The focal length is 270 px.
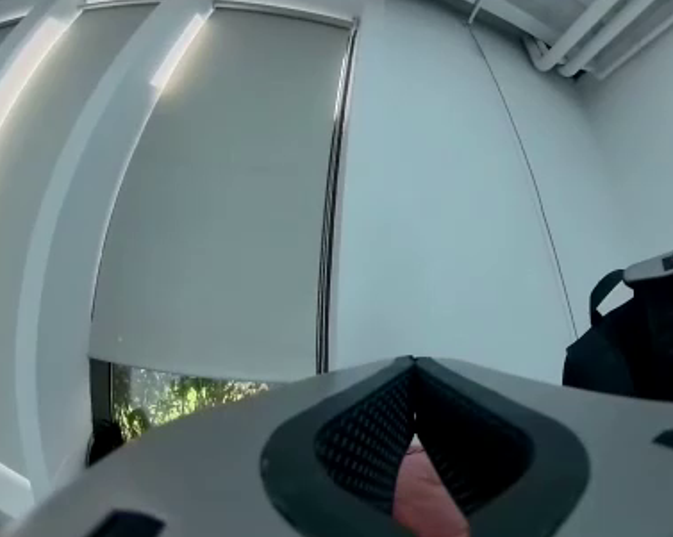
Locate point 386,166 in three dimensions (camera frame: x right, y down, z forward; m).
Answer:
(0.139, -0.298, 0.743)

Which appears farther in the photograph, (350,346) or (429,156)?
(429,156)

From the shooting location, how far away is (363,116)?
2.511 feet

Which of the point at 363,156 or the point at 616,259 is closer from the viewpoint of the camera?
the point at 363,156

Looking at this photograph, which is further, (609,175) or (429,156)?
(609,175)

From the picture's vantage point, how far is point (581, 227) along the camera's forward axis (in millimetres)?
820

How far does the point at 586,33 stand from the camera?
66.0 cm

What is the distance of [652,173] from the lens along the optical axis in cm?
71.6

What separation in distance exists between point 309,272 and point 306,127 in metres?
0.550

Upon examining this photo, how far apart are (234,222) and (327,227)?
0.984 ft

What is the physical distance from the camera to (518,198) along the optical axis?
795 millimetres

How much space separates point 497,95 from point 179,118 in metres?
1.340

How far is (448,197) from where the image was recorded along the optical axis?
0.754m

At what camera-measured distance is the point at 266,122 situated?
0.943 metres

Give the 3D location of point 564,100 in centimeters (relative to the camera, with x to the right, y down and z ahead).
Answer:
(130.6, -97.0, 100.6)

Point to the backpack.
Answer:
(664,343)

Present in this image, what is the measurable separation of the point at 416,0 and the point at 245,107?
43.35 inches

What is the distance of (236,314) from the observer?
826 mm
